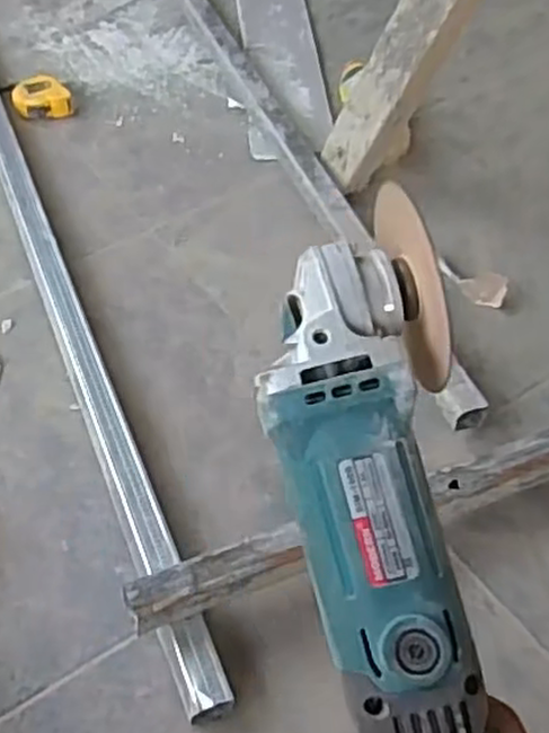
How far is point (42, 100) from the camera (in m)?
1.05
